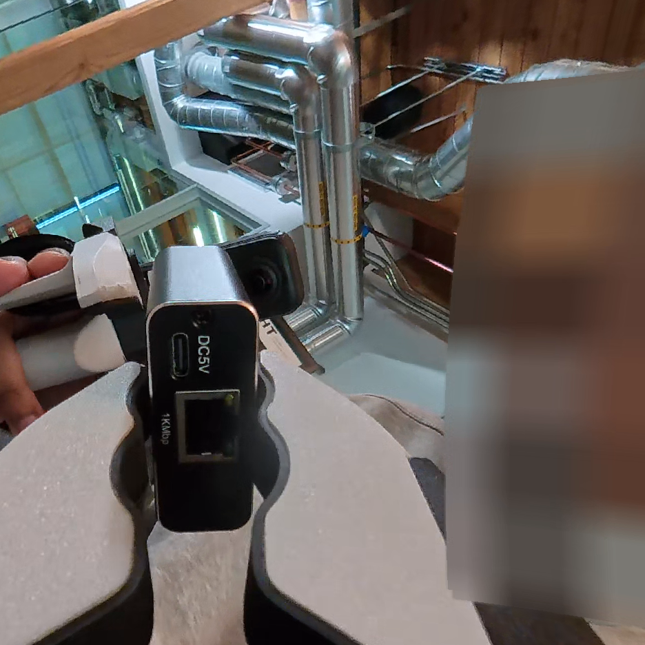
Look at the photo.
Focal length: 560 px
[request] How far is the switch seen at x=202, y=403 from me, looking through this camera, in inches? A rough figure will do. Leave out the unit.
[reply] 4
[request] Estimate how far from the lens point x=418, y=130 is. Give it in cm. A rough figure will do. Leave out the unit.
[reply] 353
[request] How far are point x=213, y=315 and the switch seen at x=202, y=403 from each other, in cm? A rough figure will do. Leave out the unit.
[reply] 2
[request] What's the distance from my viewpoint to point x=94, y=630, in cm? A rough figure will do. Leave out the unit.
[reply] 6
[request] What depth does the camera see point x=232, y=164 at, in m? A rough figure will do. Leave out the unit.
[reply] 4.40
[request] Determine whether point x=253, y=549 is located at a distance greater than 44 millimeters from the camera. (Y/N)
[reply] Y
